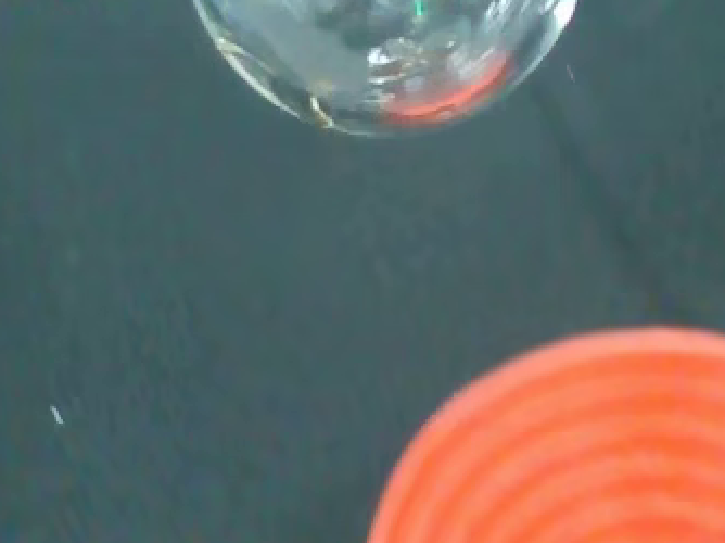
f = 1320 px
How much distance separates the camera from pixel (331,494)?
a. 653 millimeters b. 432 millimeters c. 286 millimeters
c. 286 millimeters
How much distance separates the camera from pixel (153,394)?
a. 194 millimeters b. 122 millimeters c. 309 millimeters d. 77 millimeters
c. 309 millimeters
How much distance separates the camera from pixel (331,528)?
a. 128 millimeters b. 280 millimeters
b. 280 millimeters
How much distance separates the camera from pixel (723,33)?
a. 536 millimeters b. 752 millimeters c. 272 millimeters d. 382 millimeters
d. 382 millimeters
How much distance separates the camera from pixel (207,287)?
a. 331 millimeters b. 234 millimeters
a. 331 millimeters
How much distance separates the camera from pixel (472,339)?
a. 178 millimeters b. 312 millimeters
b. 312 millimeters
